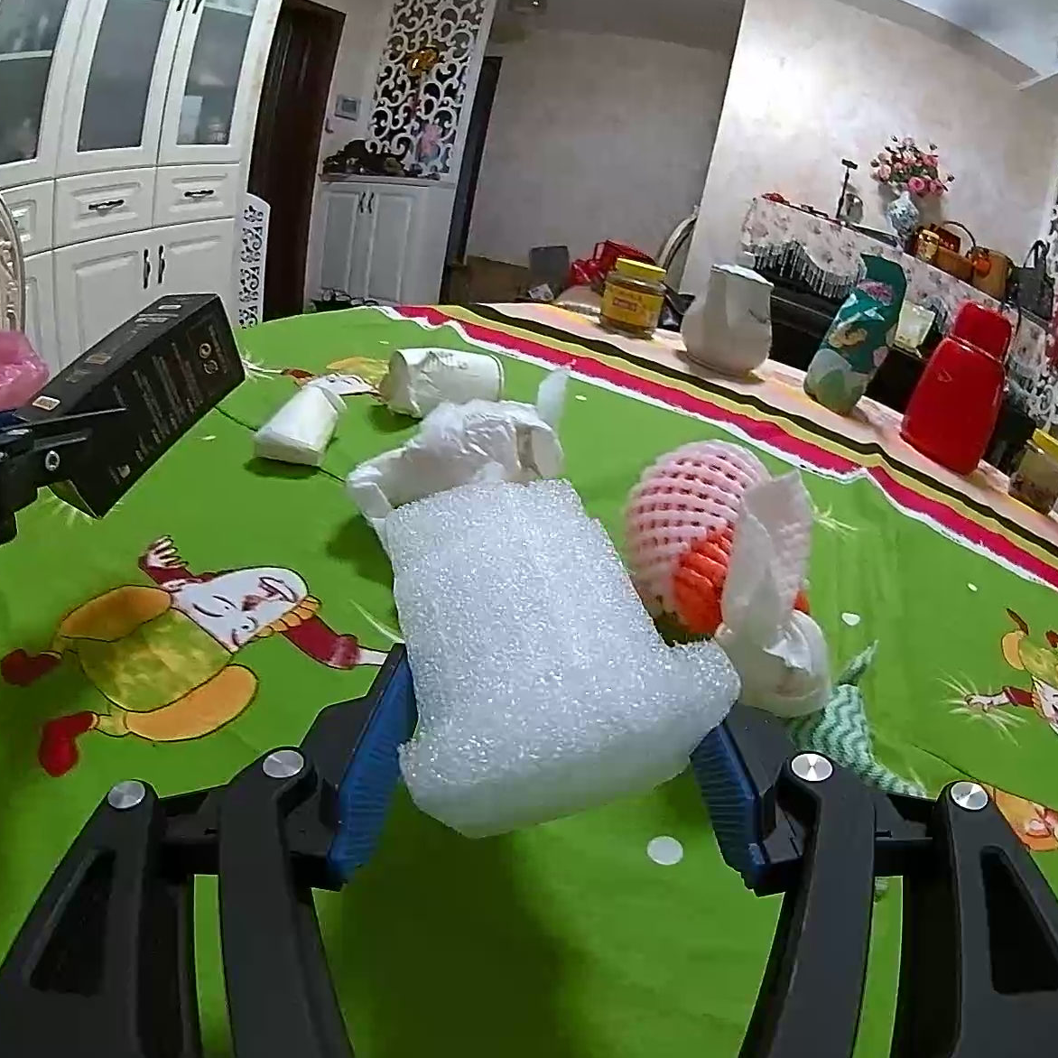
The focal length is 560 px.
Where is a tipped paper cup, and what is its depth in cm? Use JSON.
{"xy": [444, 377], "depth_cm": 38.9}
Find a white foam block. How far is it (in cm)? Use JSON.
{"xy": [534, 648], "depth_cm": 10.2}
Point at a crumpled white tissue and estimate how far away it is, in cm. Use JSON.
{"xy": [778, 648], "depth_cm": 16.8}
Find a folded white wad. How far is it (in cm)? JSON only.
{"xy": [304, 427], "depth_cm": 30.7}
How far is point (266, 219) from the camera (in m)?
1.86
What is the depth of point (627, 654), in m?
0.10
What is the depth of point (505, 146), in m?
3.47
